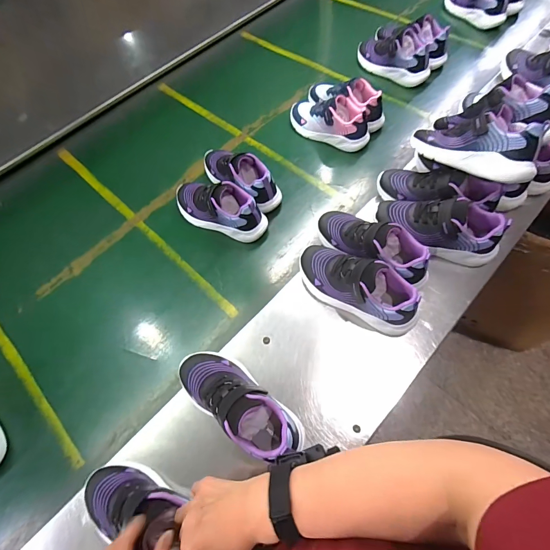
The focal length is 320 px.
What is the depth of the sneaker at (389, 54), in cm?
88.0
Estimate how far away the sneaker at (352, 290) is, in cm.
54.3
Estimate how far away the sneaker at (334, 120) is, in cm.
78.1
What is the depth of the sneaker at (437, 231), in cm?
58.1
